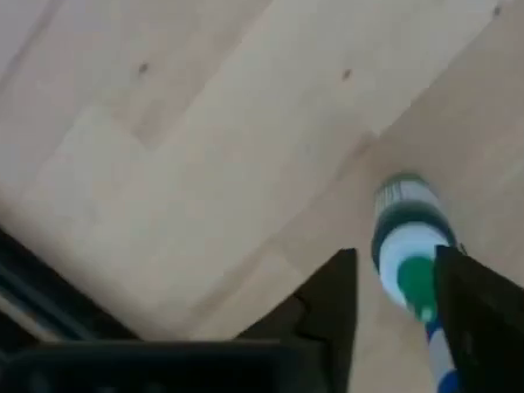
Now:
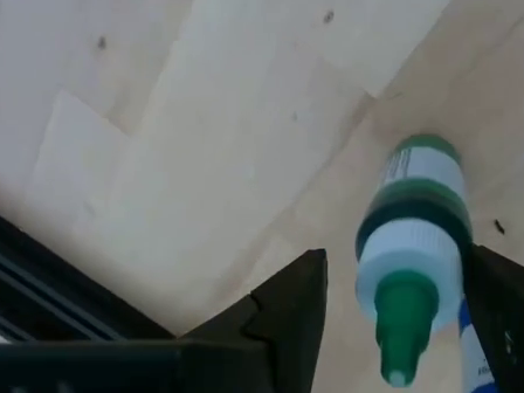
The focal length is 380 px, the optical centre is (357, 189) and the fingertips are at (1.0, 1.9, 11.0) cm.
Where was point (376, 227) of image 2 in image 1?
[386, 235]
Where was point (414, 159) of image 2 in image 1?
[405, 189]
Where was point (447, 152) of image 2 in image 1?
[428, 187]
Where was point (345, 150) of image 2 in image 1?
[343, 179]
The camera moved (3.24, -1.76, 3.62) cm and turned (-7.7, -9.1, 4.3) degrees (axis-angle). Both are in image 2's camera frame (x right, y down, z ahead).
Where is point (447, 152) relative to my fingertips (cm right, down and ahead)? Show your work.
Same point in image 1: (428, 187)
Lens distortion: small
Corrected for the turn = (428, 187) rotated by (7.7, 9.1, -4.3) degrees = (492, 126)
Disparity in x = 492 - 447 = 45 px
Pixels from centre = 492 - 357 = 135 px
Depth = (focal length * move right - pixels from centre * move ahead) / disparity = (380 * 3.24 - 135 * 3.62) / 45 = (1231.2 - 488.7) / 45 = 742.5 / 45 = 16.5 cm
Right of the camera = (x - centre x) * depth / focal length = (447 - 357) * 16.5 / 380 = 3.9 cm
Down from the camera = (y - centre y) * depth / focal length = (152 - 189) * 16.5 / 380 = -1.6 cm
From the fingertips = (right, down, depth) - fingertips = (3.9, -1.6, 16.5) - (1.0, 1.9, 11.0) = (2.9, -3.5, 5.5) cm
Between the fingers? no
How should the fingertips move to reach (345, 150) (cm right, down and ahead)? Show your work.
Same point in image 1: (343, 179)
Lens distortion: small
Corrected for the turn = (343, 179) rotated by (7.7, 9.1, -4.3) degrees = (401, 126)
Disparity in x = 401 - 345 = 56 px
Pixels from centre = 401 - 357 = 44 px
Depth = (focal length * move right - pixels from centre * move ahead) / disparity = (380 * 3.24 - 44 * 3.62) / 56 = (1231.2 - 159.28) / 56 = 1071.92 / 56 = 19.1 cm
Right of the camera = (x - centre x) * depth / focal length = (345 - 357) * 19.1 / 380 = -0.6 cm
Down from the camera = (y - centre y) * depth / focal length = (150 - 189) * 19.1 / 380 = -2.0 cm
From the fingertips = (right, down, depth) - fingertips = (-0.6, -2.0, 19.1) - (1.0, 1.9, 11.0) = (-1.6, -3.9, 8.1) cm
Between the fingers? no
